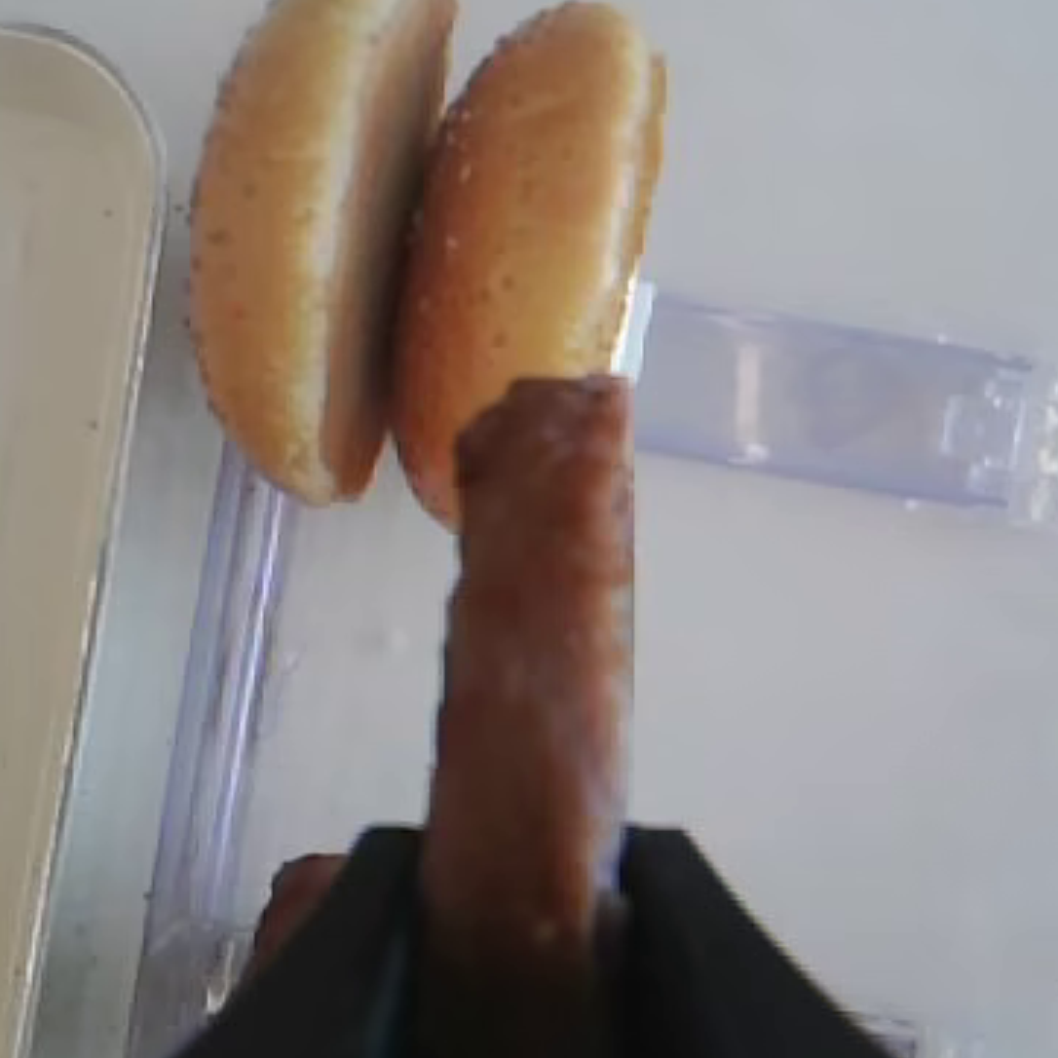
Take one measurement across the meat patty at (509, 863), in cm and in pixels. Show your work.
Actual size ≈ 1.4 cm
Opposite edges: (421, 862), (614, 865)
Apparent size = √((614 − 421)² + (865 − 862)²) = 193 px
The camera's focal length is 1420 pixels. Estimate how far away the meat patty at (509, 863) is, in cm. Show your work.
Depth = focal length × actual size / apparent size = 1420 × 1.4 / 193 = 10.3 cm
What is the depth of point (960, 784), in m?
0.31
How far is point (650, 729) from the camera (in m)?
0.30
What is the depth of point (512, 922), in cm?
9.7
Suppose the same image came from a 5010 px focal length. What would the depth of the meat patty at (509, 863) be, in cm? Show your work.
Depth = focal length × actual size / apparent size = 5010 × 1.4 / 193 = 36.3 cm
